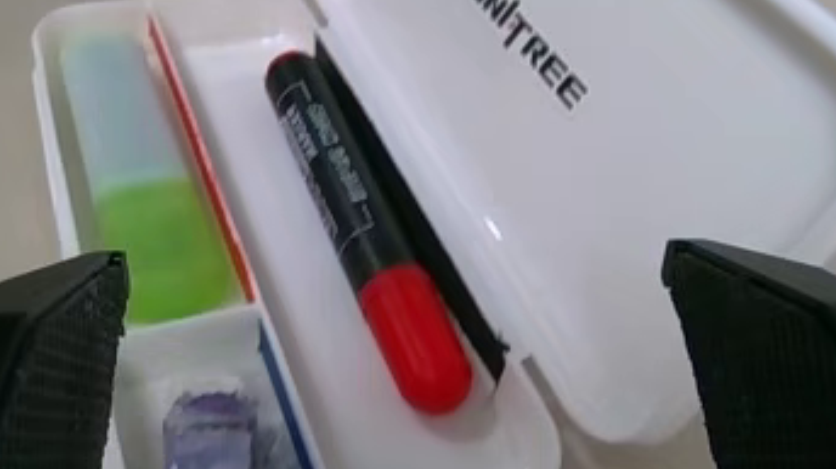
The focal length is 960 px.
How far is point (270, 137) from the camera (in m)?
0.261
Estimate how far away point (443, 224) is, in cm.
21.5
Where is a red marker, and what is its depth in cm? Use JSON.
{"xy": [411, 324], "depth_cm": 19.8}
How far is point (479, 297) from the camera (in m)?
0.200
